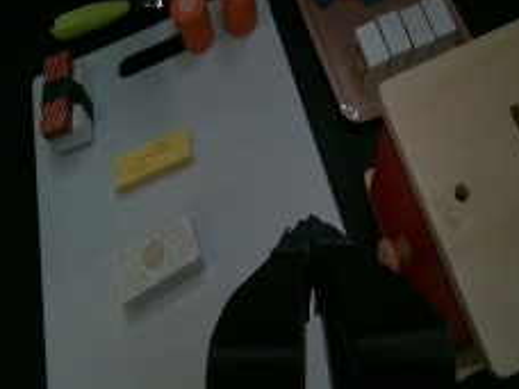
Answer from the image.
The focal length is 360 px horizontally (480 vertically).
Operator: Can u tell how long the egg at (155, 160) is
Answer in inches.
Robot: around 3 inches
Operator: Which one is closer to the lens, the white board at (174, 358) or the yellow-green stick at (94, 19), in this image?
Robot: the white board
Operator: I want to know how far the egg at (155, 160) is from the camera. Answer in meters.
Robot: around 0.33 meters
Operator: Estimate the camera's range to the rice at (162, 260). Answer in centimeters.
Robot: around 29 centimeters
